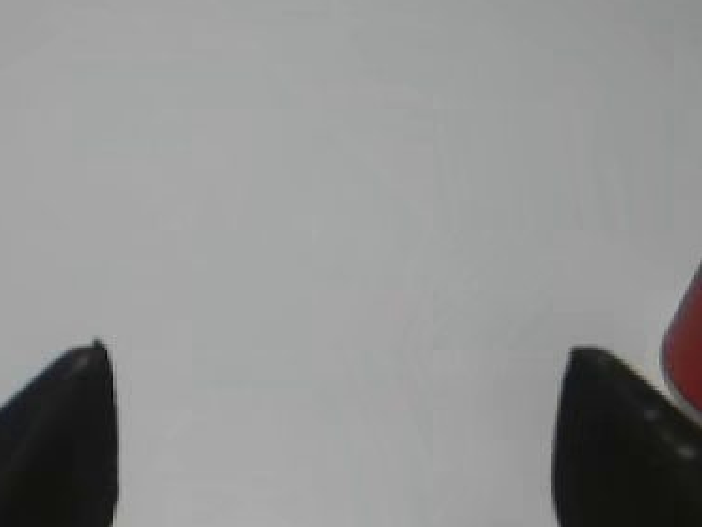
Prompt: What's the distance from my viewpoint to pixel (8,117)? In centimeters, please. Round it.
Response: 48 centimeters.

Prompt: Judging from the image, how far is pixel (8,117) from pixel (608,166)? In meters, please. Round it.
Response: 0.31 meters.

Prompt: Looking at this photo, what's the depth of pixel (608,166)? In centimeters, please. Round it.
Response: 47 centimeters.

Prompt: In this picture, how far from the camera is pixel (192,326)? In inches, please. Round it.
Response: 16 inches.

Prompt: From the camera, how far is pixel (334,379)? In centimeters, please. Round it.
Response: 39 centimeters.

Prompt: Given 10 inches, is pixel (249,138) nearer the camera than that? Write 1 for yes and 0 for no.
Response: 0

